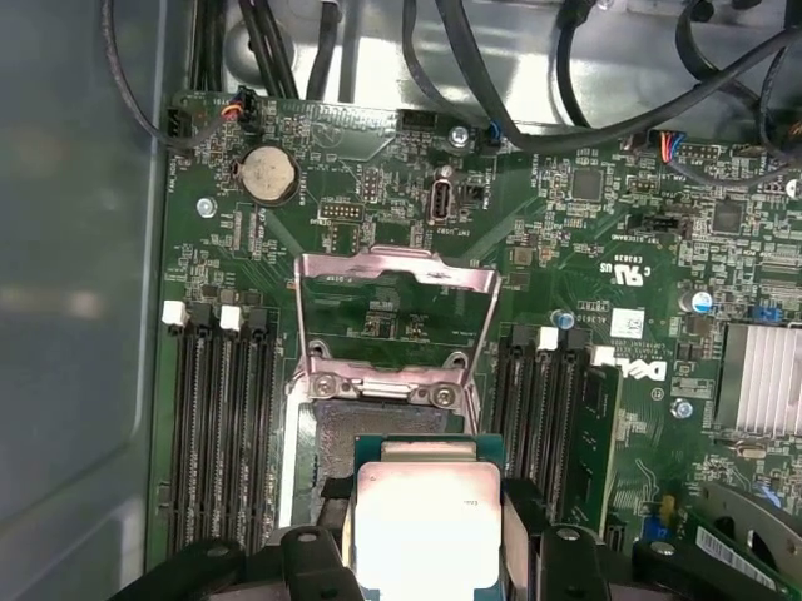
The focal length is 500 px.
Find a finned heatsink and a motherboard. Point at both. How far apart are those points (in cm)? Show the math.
Finned heatsink: pixel (761, 376), depth ≈ 18.8 cm
Motherboard: pixel (617, 322), depth ≈ 19.9 cm
Gap in the image plane ≈ 5.5 cm
Depth gap = 19.9 - 18.8 = 1.1 cm
Total distance = √(gap in the image plane² + depth gap²) = √(5.5² + 1.1²) = 5.6 cm
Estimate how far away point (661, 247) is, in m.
0.20
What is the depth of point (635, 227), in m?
0.20
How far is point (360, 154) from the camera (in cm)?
19.2
